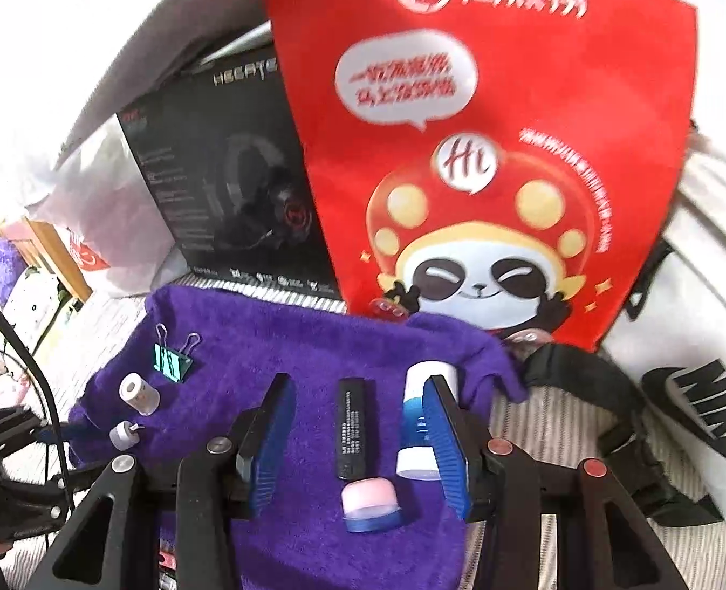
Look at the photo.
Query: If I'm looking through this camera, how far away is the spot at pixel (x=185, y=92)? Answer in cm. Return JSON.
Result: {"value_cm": 19.3}
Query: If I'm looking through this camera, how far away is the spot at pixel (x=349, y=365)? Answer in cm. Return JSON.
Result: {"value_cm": 26.0}
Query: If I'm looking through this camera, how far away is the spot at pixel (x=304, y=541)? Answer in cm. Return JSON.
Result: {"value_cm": 17.2}
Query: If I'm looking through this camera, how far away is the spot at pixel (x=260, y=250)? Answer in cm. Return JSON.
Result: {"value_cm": 30.2}
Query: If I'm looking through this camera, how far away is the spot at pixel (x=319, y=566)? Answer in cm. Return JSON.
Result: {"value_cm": 15.8}
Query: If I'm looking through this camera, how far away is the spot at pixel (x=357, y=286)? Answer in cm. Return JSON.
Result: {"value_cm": 26.4}
